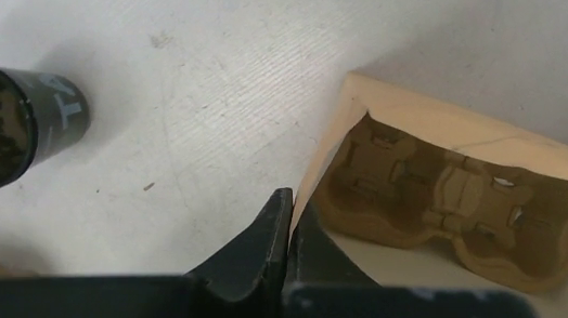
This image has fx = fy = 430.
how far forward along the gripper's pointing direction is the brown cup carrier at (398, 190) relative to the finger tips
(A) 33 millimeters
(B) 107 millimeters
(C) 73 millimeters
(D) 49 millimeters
(B)

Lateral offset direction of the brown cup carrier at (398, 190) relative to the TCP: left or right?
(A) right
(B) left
(A)

